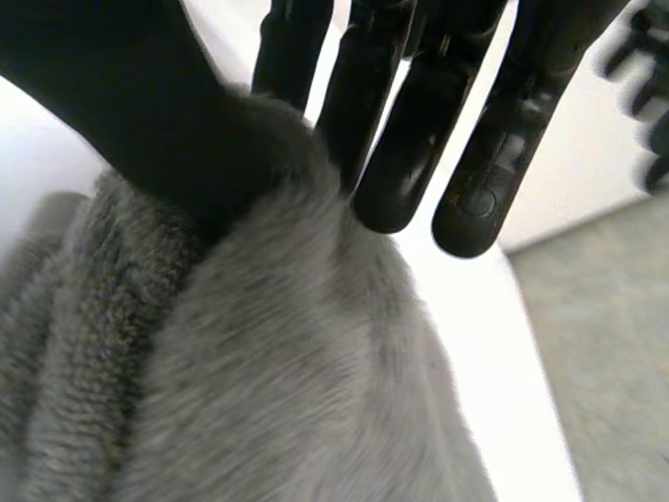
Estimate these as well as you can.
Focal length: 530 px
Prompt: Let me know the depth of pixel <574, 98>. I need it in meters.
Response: 0.659 m.

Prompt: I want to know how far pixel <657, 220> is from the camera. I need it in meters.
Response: 0.768 m.

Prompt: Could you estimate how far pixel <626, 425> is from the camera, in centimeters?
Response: 64.5 cm.

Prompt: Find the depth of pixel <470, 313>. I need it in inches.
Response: 21.8 in.

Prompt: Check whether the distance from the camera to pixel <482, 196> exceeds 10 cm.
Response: Yes.

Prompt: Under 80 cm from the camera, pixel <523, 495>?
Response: Yes.

